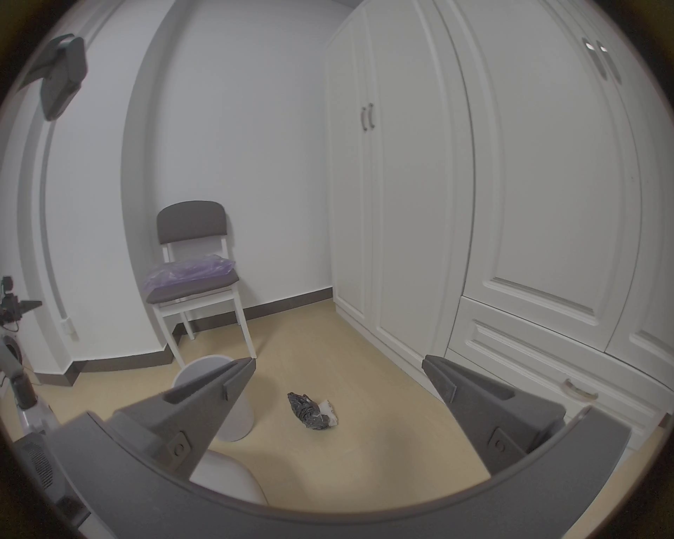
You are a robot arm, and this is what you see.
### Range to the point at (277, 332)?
About 1034 mm.

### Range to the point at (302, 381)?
About 693 mm.

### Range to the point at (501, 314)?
About 333 mm.

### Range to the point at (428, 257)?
About 518 mm.

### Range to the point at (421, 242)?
About 532 mm.

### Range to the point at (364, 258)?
About 818 mm.

